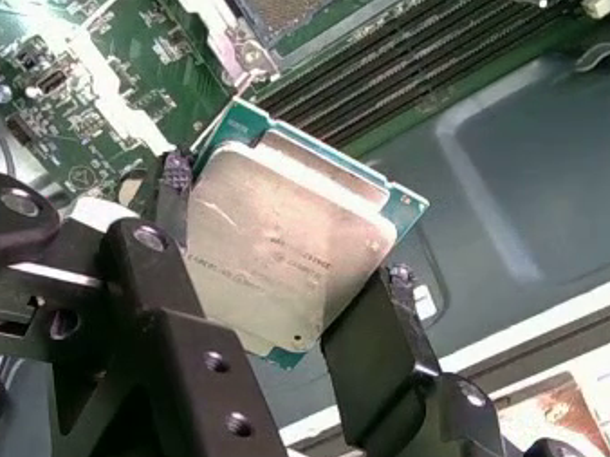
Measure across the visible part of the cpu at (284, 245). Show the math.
Real size ≈ 4.2 cm
Endpoints: (189, 194), (362, 288)
Size in pixels = √((362 − 189)² + (288 − 194)²) = 197 px
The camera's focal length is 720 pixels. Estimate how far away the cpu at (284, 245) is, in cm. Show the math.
Depth = focal length × real size / size in pixels = 720 × 4.2 / 197 = 15.4 cm
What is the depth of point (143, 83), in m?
0.31
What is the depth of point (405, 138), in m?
0.31
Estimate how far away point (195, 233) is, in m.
0.15
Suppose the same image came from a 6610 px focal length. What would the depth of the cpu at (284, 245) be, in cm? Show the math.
Depth = focal length × real size / size in pixels = 6610 × 4.2 / 197 = 140.9 cm
